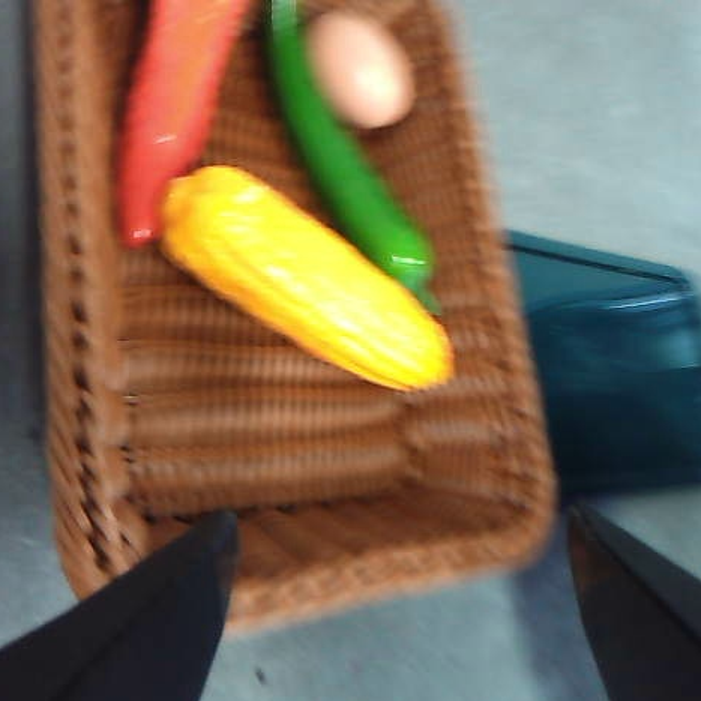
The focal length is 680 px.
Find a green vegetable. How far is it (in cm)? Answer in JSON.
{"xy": [348, 165], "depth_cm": 32.2}
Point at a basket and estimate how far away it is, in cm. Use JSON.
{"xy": [93, 376], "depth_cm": 20.4}
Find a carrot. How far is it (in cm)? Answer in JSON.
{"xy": [176, 105], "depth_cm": 26.6}
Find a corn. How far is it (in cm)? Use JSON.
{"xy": [306, 278], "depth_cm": 26.4}
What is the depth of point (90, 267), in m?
0.212
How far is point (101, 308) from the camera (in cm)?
21.5
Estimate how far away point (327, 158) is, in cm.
32.0
